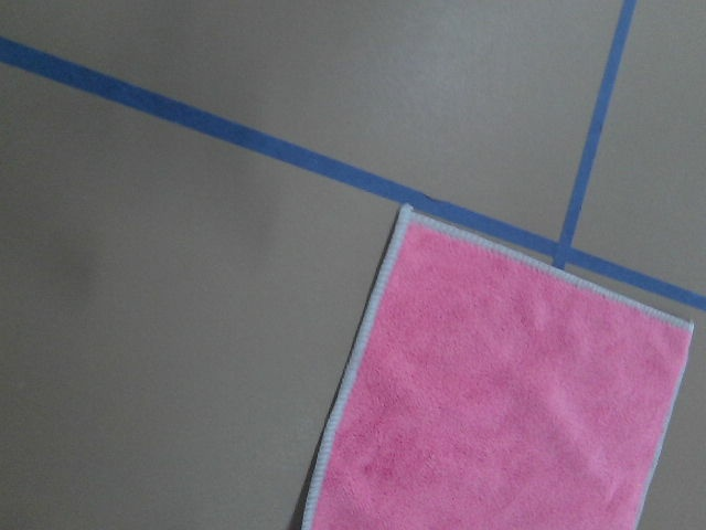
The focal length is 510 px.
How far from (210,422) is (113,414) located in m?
0.045

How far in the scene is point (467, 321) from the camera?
296mm

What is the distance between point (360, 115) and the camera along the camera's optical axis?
26.8 cm

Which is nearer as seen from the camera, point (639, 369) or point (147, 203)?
point (147, 203)

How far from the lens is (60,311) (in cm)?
22.8

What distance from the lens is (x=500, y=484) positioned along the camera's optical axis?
0.309 m

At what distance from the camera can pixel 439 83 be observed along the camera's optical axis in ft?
0.925

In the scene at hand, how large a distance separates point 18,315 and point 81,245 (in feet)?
0.130

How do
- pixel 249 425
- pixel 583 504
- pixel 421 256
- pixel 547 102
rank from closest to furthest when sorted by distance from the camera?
1. pixel 249 425
2. pixel 421 256
3. pixel 547 102
4. pixel 583 504

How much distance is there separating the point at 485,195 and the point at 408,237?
0.056 metres

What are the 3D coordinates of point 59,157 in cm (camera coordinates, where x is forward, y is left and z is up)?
(22.3, 12.9, 4.8)

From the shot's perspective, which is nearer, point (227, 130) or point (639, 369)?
point (227, 130)

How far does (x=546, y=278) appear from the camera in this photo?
1.026 ft

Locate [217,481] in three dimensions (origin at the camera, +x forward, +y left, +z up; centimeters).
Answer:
(25.7, 6.8, -10.8)

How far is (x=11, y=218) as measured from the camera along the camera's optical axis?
0.219 meters

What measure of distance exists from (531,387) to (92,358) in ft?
0.790

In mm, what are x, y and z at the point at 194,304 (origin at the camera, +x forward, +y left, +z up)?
(247, 76, -18)

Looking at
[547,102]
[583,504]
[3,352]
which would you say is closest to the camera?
[3,352]

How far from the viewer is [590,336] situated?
32.7 centimetres

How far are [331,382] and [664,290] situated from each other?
0.242 metres

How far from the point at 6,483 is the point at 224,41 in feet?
0.736

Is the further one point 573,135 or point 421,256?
point 573,135

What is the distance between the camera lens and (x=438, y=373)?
0.291m
